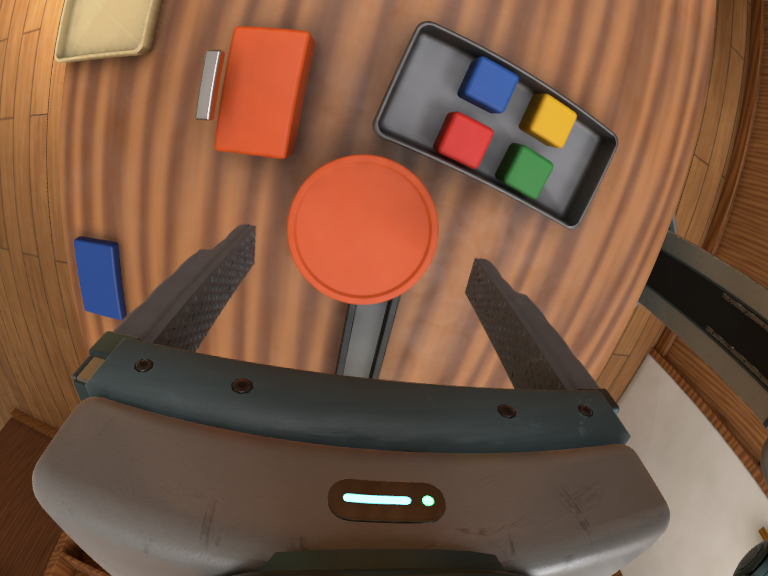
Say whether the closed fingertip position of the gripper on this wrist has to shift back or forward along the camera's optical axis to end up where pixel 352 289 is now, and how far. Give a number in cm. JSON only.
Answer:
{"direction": "forward", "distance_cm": 5.5}

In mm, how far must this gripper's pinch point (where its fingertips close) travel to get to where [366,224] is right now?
51

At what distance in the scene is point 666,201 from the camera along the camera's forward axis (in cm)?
30.8

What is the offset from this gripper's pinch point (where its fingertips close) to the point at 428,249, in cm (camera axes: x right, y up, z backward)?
(4.3, 1.1, -4.7)

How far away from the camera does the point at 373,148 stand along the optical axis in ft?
0.92

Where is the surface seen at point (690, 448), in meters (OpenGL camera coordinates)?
(1.358, -0.711, -1.069)

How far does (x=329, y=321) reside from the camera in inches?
13.85

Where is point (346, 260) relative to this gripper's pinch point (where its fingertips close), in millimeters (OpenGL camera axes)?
(-15, 3, -49)

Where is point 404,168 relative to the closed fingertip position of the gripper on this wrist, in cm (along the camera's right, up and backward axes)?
(2.6, 6.6, -3.1)

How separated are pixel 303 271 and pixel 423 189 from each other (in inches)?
4.07

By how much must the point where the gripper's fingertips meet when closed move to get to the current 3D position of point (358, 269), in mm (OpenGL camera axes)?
(-7, -3, -51)

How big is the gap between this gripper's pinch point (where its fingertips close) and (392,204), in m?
0.06

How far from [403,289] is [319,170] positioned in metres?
0.10

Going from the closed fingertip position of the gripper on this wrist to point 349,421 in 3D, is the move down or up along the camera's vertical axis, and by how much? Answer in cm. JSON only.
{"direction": "down", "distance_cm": 4.2}

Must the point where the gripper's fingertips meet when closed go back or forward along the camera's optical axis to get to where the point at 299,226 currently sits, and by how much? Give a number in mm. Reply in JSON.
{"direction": "forward", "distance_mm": 41}

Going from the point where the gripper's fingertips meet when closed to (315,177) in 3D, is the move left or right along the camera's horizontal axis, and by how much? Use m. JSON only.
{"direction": "left", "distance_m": 0.036}

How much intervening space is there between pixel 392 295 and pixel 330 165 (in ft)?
0.34

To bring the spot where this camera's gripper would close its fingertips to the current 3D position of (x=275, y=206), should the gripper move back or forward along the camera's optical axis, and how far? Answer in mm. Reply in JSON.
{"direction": "forward", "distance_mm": 91}

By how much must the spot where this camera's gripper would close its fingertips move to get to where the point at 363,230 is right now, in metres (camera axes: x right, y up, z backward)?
(-0.003, 0.024, -0.044)

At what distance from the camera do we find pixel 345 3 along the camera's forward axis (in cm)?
22.4
